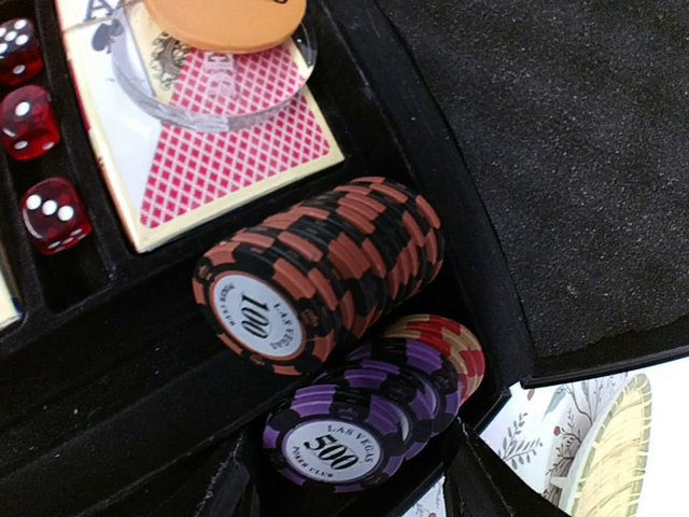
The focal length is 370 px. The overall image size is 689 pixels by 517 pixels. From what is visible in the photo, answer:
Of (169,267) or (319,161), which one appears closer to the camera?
(169,267)

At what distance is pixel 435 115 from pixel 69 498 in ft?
0.517

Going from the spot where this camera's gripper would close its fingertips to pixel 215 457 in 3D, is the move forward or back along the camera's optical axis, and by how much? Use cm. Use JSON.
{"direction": "back", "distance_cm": 2.0}

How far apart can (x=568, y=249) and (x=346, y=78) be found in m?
0.092

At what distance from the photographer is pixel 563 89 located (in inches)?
3.61

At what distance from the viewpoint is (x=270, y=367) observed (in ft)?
0.314

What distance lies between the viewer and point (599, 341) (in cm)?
11.1

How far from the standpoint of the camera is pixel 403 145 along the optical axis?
0.102 m

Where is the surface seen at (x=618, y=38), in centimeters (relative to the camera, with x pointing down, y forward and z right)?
(-6.5, 7.4, 8.1)

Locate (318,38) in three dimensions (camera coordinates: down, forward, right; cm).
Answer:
(-6.7, 9.9, -0.9)

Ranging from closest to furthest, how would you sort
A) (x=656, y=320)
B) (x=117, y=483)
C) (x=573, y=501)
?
1. (x=117, y=483)
2. (x=656, y=320)
3. (x=573, y=501)

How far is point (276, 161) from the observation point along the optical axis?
0.096 meters

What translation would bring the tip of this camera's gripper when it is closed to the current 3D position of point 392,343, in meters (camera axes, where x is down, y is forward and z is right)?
(-0.028, 0.006, 0.011)

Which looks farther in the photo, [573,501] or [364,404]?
[573,501]

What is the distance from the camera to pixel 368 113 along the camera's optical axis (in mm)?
102

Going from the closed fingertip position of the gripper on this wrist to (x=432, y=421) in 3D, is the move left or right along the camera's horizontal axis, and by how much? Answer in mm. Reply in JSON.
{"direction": "right", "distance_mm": 23}

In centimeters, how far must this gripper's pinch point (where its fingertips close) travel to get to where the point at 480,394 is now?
5.1

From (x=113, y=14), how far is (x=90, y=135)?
0.129 feet

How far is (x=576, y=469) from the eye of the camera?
15.0 cm

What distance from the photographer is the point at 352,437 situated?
8.7 centimetres

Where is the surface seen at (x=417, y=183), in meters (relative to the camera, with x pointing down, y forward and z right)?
(-0.021, 0.102, 0.020)

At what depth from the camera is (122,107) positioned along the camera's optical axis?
0.077m

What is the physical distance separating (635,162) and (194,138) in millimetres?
129

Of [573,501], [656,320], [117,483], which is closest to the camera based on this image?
[117,483]

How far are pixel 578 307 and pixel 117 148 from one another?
15.2cm

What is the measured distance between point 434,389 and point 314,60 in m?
0.100
